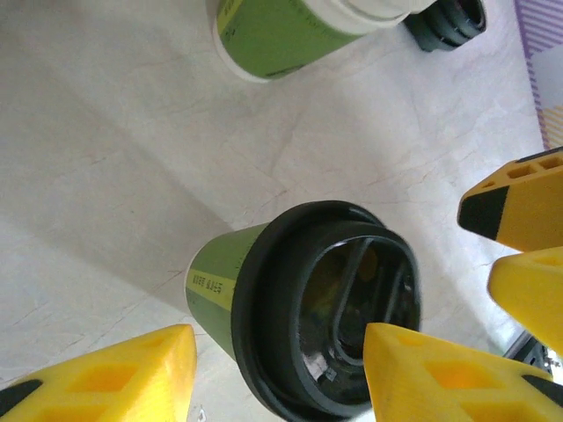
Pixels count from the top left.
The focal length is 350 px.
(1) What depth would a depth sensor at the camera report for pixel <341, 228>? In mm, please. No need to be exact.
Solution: 125
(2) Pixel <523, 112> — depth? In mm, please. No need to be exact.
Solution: 491
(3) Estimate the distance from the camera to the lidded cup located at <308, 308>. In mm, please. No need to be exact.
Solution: 121
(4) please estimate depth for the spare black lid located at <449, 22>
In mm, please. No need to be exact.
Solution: 318
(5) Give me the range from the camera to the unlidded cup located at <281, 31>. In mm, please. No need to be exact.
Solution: 182
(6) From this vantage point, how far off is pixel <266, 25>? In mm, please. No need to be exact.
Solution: 185
